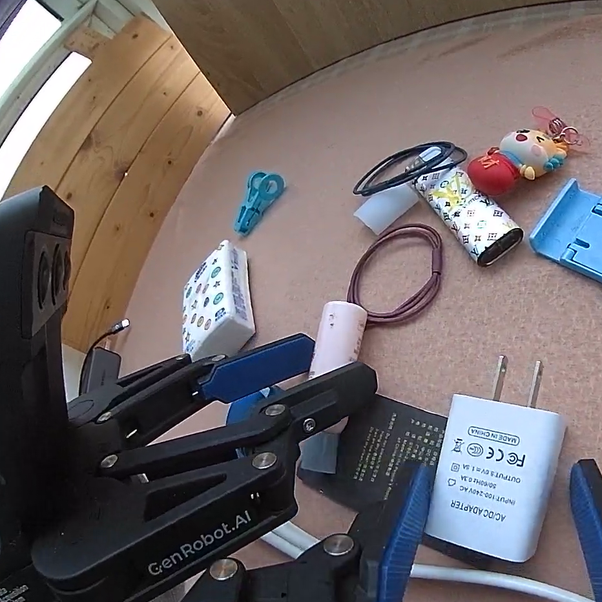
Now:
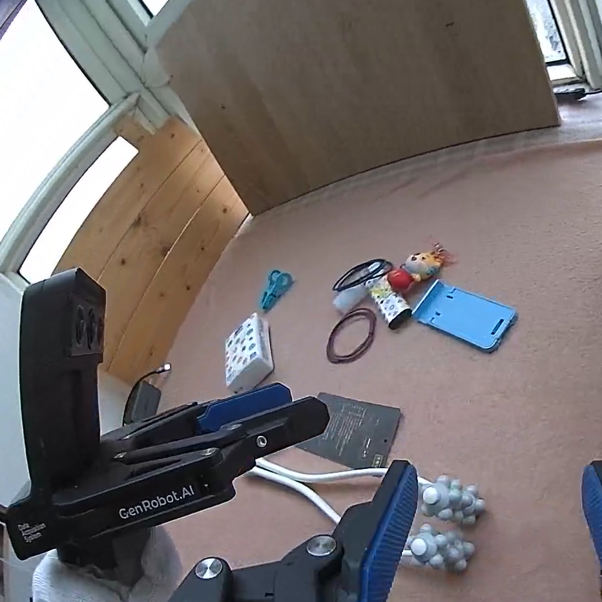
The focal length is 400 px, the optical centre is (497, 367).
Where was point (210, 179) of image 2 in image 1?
[181, 79]
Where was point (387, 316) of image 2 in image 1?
[472, 242]
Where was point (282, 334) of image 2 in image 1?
[269, 273]
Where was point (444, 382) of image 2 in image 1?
out of view
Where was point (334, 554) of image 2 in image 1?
on the gripper
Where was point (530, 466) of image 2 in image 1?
out of view
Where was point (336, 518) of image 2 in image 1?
out of view
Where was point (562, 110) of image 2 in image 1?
out of view
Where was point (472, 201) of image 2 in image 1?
[593, 67]
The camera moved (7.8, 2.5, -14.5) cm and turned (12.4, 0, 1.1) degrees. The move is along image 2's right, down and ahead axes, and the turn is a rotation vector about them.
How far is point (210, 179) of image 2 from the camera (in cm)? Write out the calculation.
In image 1: (181, 79)
Lens distortion: too large to triangulate
Depth ≈ 53.8 cm
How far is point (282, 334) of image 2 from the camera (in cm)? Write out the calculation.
In image 1: (269, 273)
Lens distortion: too large to triangulate
Depth ≈ 37.2 cm
